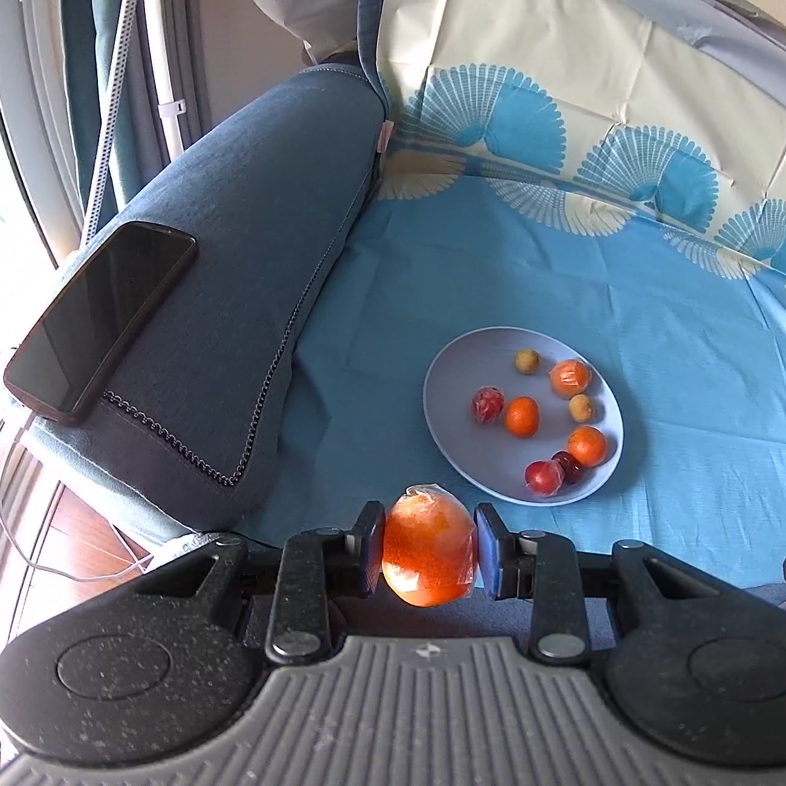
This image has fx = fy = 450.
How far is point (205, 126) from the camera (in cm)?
80.0
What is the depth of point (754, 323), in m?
0.584
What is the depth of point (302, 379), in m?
0.416
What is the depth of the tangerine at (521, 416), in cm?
40.7
